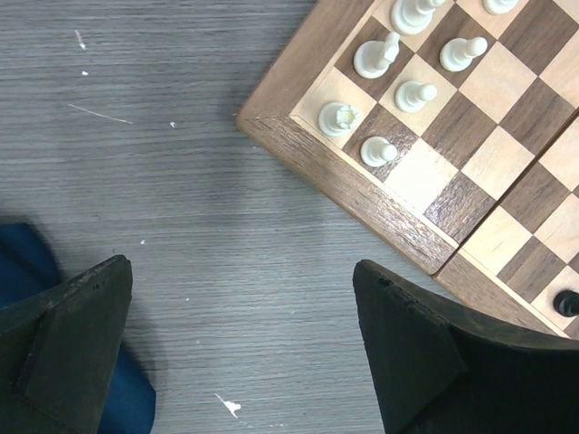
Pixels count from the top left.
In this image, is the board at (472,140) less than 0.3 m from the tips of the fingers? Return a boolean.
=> True
